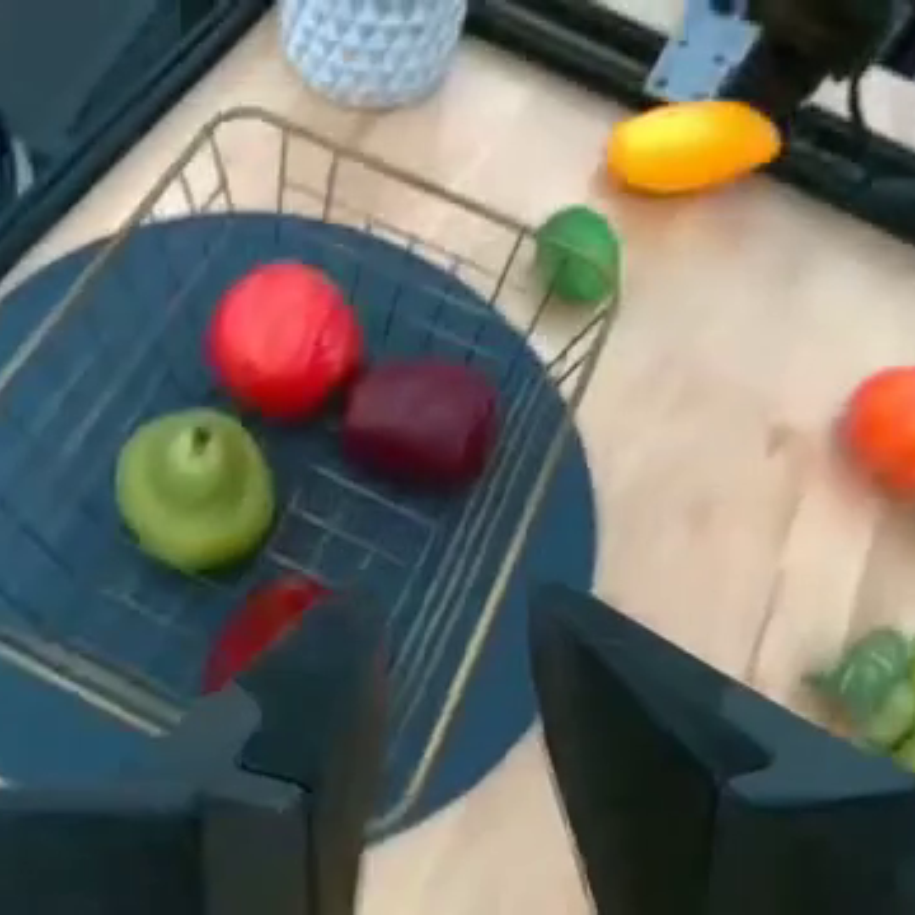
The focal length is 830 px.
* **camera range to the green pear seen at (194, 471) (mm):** 384
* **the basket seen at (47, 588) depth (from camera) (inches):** 16.3
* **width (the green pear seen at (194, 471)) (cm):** 7.5
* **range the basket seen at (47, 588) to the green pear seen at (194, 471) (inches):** 4.2
